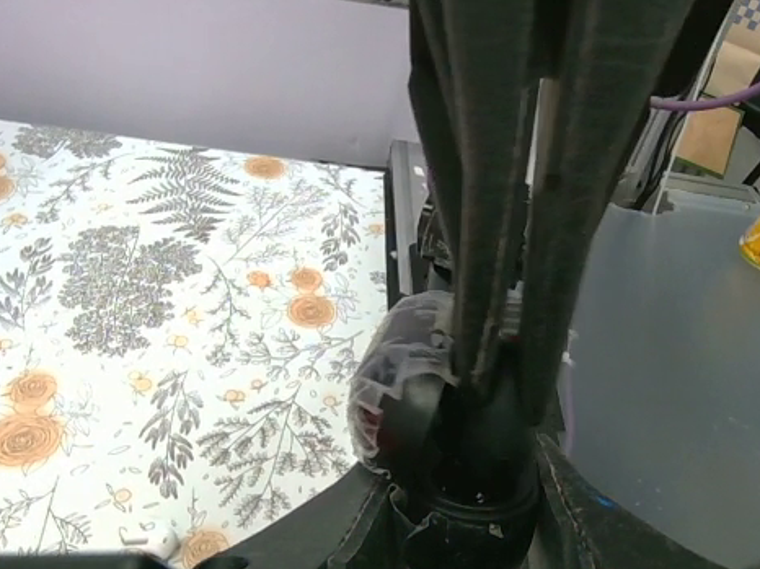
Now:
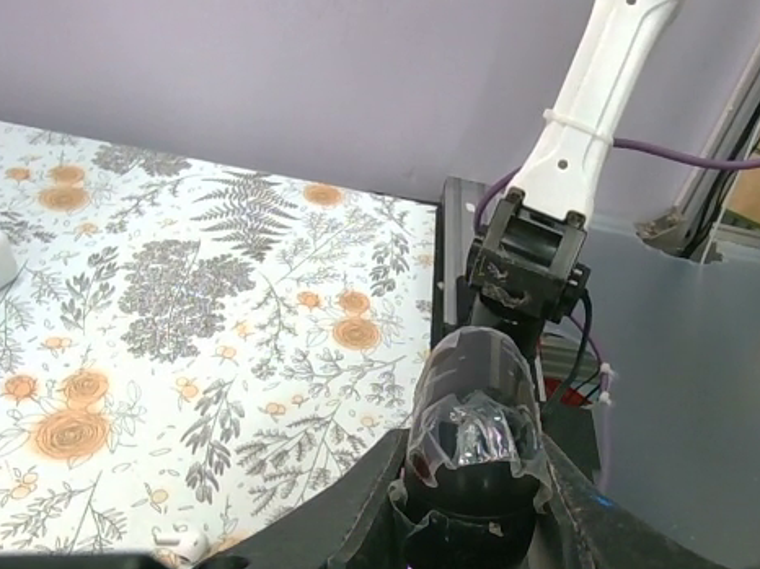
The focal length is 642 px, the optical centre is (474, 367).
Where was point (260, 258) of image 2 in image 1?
[204, 239]
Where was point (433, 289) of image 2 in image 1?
[386, 259]
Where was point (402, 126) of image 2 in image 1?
[341, 90]
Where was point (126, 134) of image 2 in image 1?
[47, 114]
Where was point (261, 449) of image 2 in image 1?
[224, 438]
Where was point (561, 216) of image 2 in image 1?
hidden
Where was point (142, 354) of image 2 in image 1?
[89, 350]
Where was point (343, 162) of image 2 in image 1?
[283, 131]
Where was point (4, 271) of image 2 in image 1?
out of view
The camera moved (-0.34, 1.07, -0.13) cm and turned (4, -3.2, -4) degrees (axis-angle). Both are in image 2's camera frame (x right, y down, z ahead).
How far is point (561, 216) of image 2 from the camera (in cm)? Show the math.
Same point in image 1: hidden, so can't triangulate
Depth ≈ 44.6 cm
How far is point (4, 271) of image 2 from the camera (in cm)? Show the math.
Same point in image 1: out of view, so can't triangulate
Depth ≈ 47.8 cm
